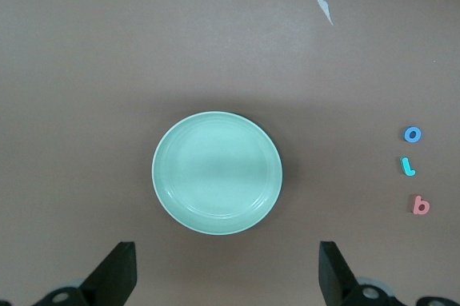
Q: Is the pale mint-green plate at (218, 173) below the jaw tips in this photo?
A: No.
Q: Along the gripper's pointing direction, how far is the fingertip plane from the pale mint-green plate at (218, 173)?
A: Estimated 32.6 cm.
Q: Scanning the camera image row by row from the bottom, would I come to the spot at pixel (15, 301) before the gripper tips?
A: Yes.
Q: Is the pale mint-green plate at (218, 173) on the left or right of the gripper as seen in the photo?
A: Should be left.
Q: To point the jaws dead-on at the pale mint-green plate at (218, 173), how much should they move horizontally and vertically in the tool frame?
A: Move the gripper 3.8 cm to the left and 3.4 cm down.
